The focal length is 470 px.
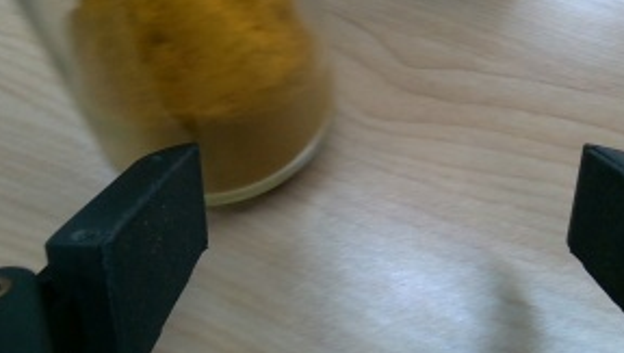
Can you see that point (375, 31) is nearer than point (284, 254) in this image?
No

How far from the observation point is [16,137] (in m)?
0.139

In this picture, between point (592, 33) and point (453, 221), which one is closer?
point (453, 221)

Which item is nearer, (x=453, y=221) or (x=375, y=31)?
(x=453, y=221)

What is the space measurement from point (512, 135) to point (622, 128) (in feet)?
0.105

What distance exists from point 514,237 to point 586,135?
4.1 cm

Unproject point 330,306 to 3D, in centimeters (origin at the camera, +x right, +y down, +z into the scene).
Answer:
(0.4, 2.9, 10.7)

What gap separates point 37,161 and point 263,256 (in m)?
0.070

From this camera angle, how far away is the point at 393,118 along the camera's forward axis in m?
0.133

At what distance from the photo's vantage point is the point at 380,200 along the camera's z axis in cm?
12.0

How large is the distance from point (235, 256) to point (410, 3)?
0.348 feet

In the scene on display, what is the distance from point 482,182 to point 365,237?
0.111ft

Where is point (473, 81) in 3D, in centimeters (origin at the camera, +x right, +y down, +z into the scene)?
(4.9, -2.9, 13.9)

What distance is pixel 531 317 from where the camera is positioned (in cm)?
10.2

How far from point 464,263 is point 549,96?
0.201ft

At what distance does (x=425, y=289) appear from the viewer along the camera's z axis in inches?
4.21

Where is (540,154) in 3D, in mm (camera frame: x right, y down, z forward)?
(62, -6, 123)

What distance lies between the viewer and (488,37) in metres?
0.149

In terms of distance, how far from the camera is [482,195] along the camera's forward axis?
0.118 meters

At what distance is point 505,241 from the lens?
0.111m

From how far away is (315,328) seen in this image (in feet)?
0.343
